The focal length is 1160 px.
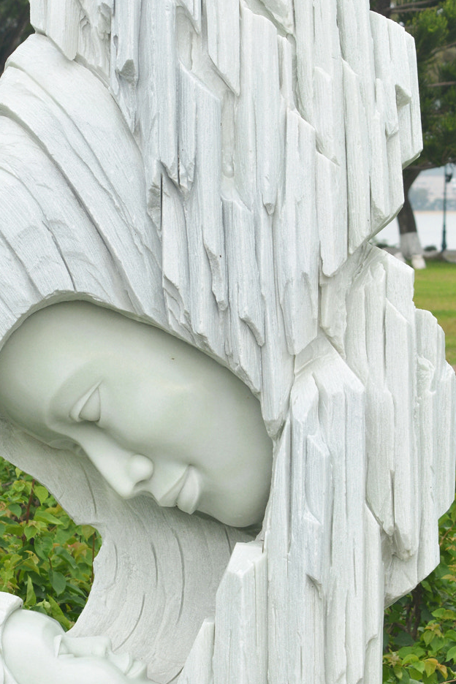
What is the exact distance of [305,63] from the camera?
1867 mm

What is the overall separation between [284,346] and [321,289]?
115 millimetres

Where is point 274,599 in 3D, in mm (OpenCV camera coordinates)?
(72, 405, 1873)

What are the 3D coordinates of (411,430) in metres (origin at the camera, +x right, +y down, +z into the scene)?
(0.31, 0.15, 1.99)

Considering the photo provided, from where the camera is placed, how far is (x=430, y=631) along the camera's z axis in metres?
3.03

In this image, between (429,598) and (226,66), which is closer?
(226,66)

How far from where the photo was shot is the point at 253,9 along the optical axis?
1.87 meters

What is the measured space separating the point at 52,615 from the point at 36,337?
1.30m

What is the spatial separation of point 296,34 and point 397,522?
2.69 feet

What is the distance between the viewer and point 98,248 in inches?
72.3

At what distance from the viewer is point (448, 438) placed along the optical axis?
2.08 meters

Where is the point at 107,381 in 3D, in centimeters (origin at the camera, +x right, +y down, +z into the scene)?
(-20, 6, 191)

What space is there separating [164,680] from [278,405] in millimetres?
597

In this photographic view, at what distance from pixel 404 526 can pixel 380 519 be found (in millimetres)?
42

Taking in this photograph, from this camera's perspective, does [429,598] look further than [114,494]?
Yes

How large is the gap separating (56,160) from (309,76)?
0.43 meters

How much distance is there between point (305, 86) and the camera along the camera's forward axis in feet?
6.13

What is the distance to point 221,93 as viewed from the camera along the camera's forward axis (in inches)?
71.6

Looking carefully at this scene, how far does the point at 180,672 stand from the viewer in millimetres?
2107

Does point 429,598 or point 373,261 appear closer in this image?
point 373,261

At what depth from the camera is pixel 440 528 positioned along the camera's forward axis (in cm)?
377
